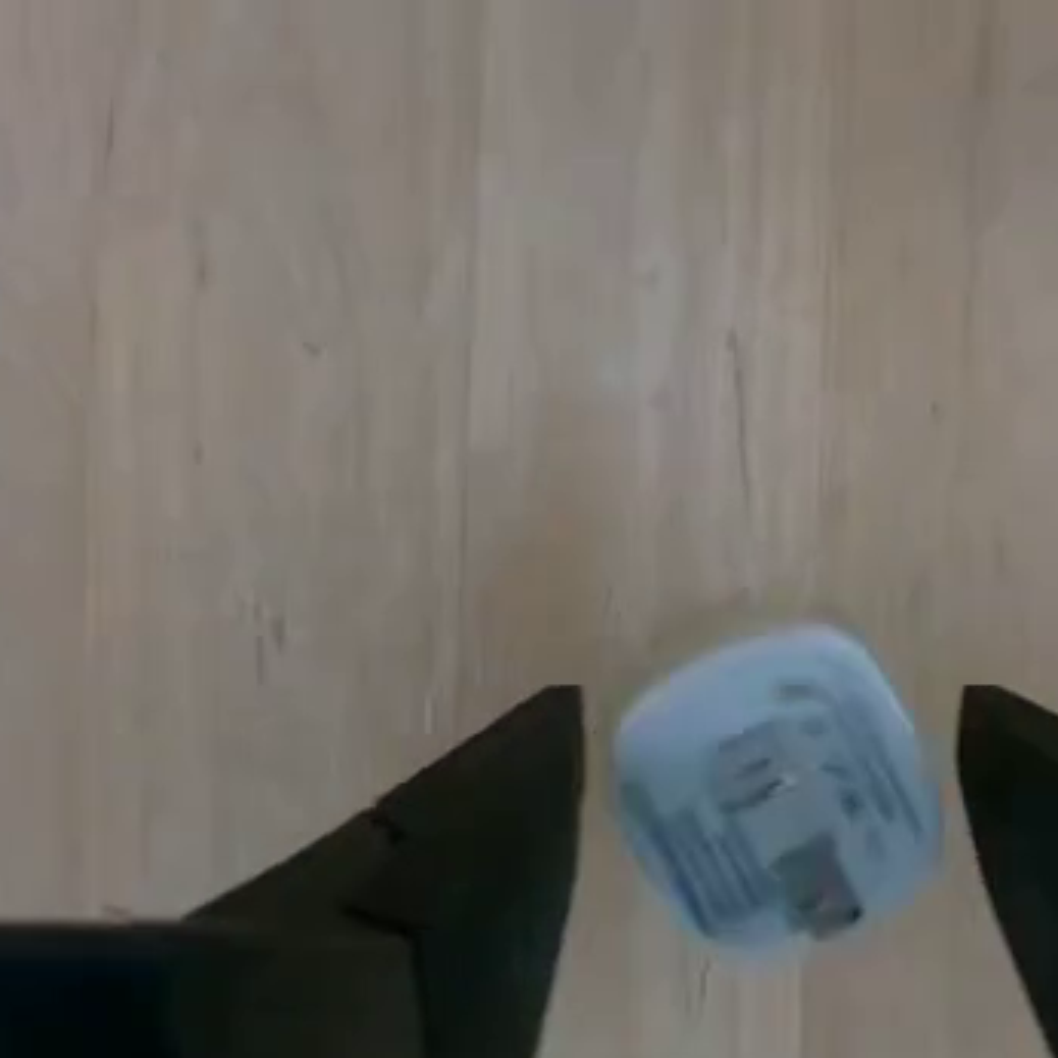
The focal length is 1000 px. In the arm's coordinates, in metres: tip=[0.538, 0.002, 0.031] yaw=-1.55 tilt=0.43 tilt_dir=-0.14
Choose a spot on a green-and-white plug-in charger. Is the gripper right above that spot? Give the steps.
Green-and-white plug-in charger: at (781, 799)
Where the gripper would land: (773, 721)
Gap right in the picture: about 0.000 m
Gap up in the picture: about -0.008 m
Picture right, in the arm's axes = (cos(yaw), sin(yaw)) = (cos(-1.55), sin(-1.55)) = (0.021, -1.000)
Picture up, in the arm's axes = (-sin(yaw), cos(yaw)) = (1.000, 0.021)
Move = gap right * picture right + gap up * picture up = 0.000 * (0.021, -1.000) + (-0.008) * (1.000, 0.021) = (-0.008, 0.000) m
Target = tip + move = (0.538, 0.002) + (-0.008, 0.000) = (0.530, 0.002) m
Length of the move = sqrt((-0.008)^2 + 0.000^2) = 0.008 m
Lined up (within 0.02 m)? 0.008 < 0.02, so yes
